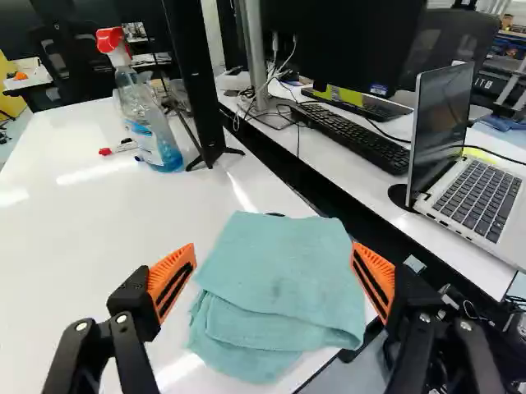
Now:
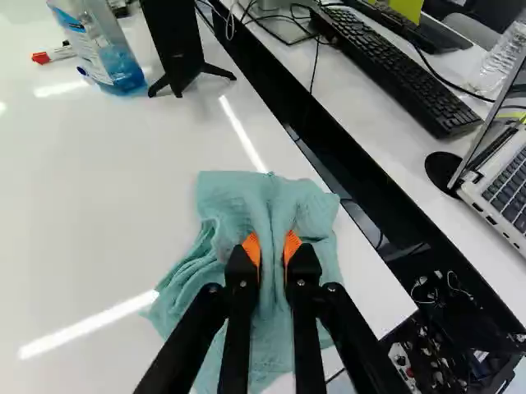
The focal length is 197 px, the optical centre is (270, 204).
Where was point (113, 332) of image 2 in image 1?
[176, 328]
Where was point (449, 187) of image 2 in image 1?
[407, 205]
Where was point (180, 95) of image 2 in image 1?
[211, 167]
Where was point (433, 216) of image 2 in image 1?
[401, 227]
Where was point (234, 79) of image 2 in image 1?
[244, 154]
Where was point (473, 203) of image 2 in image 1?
[427, 214]
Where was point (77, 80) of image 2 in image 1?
[134, 164]
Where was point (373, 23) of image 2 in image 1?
[335, 109]
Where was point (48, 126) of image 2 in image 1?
[115, 196]
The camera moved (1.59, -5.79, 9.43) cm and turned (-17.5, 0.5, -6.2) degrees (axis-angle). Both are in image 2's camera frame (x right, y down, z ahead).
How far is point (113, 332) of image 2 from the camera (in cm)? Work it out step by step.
In image 1: (176, 328)
Lens distortion: small
Corrected for the turn = (176, 328) rotated by (17.5, -0.5, 6.2) degrees = (177, 247)
Disparity in y = 247 - 332 = -85 px
Pixels from centre = 247 - 204 = 43 px
Depth = (focal length · move down - pixels from centre · move ahead) / disparity = (197 · (-5.79) - 43 · 9.43) / (-85) = (-1140.63 - 405.49) / (-85) = -1546.12 / (-85) = 18.2 cm
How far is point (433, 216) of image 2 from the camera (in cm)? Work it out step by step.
In image 1: (401, 227)
Lens distortion: small
Corrected for the turn = (401, 227) rotated by (17.5, -0.5, 6.2) degrees = (399, 180)
Disparity in y = 180 - 216 = -36 px
Pixels from centre = 180 - 204 = -24 px
Depth = (focal length · move down - pixels from centre · move ahead) / disparity = (197 · (-5.79) - (-24) · 9.43) / (-36) = (-1140.63 - (-226.32)) / (-36) = -914.31 / (-36) = 25.4 cm
